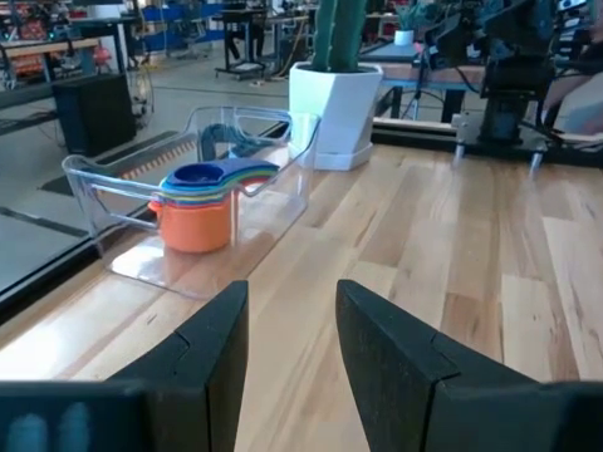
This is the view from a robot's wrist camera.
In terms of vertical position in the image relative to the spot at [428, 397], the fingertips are further up.
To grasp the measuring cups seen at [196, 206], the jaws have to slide left.
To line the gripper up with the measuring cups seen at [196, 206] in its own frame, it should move 70 mm to the left and 54 mm down.
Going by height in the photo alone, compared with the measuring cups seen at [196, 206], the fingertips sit lower.
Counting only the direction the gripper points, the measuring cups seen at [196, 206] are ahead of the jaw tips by 266 mm.
